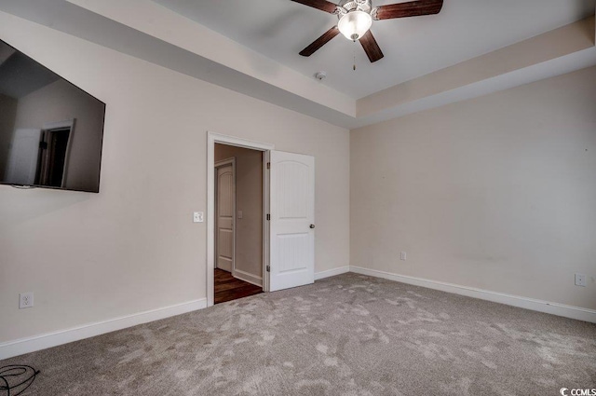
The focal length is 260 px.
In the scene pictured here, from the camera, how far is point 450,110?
12.9 ft

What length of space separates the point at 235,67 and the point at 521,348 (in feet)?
12.8

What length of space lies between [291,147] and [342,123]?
1.23m

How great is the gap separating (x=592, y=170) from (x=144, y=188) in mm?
4858

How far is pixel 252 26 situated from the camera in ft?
9.02

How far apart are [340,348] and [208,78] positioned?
3273 mm

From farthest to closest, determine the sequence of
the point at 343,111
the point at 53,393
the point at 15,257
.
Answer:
the point at 343,111 → the point at 15,257 → the point at 53,393

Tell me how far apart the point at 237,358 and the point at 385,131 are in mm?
4091

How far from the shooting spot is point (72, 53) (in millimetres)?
2434

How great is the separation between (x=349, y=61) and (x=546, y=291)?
11.9 feet

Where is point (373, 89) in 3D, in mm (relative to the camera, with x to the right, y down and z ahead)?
(1194, -1699, 4152)

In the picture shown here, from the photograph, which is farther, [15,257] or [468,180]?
[468,180]

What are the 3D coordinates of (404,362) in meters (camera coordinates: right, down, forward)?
(0.84, 1.29, 2.07)

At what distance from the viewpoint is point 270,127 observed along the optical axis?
13.0ft

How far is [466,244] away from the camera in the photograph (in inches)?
147

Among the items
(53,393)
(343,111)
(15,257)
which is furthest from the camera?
(343,111)

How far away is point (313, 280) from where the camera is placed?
171 inches

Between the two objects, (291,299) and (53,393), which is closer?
(53,393)

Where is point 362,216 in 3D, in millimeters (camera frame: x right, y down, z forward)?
(1214, 349, 4949)

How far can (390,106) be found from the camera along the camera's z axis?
160 inches

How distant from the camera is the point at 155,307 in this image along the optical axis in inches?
112

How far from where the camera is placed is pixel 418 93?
375cm

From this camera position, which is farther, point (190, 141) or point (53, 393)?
point (190, 141)
